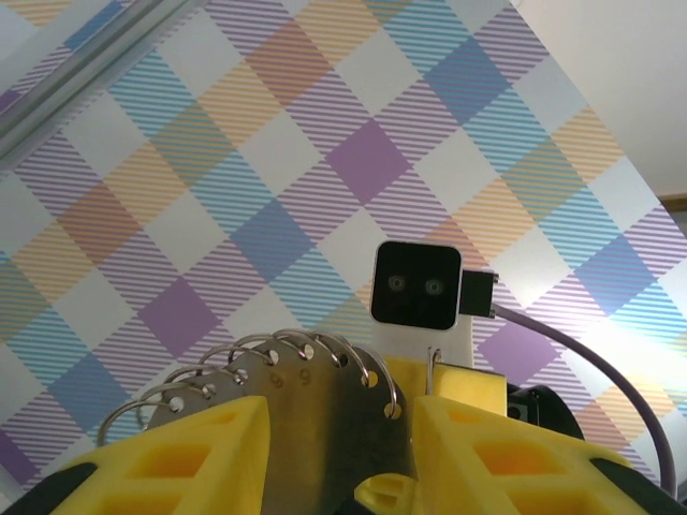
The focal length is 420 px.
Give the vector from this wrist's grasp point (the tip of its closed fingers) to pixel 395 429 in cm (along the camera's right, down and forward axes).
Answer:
(1.5, 1.2, 2.3)

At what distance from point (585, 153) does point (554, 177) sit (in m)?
0.054

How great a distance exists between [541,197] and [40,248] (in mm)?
718

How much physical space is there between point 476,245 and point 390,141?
191 millimetres

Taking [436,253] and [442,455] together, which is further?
[436,253]

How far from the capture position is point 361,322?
0.610 metres

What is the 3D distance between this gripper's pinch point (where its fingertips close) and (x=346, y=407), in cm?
2.6

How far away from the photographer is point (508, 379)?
24.32 inches

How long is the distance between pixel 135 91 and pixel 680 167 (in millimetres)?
2154

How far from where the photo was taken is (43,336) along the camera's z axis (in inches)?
23.88

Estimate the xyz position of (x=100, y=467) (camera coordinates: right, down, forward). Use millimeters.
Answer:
(-36, 32, 63)

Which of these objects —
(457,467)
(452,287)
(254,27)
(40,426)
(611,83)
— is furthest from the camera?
(611,83)

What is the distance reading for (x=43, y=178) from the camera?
590 mm

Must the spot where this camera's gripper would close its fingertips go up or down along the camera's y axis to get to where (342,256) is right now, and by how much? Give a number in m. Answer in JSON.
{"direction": "up", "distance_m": 0.038}

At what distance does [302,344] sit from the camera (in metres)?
0.119

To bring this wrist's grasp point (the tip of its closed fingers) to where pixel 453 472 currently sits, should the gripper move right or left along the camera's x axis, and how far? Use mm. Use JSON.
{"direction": "right", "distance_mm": 17}

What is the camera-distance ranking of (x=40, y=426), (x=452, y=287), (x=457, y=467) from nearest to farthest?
(x=457, y=467)
(x=452, y=287)
(x=40, y=426)

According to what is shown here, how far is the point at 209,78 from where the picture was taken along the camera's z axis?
582 millimetres

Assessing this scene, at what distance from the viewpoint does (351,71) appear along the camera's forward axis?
0.581 m

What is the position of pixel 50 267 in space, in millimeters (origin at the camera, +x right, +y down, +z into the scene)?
(-412, 13, 600)

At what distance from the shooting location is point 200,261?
602mm

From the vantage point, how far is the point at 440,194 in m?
0.594

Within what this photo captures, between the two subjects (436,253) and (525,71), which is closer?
(436,253)

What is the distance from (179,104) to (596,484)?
2.084ft

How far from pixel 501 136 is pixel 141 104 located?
505 millimetres

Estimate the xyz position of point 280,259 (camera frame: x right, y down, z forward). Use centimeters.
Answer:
(-8.1, 0.0, 60.2)
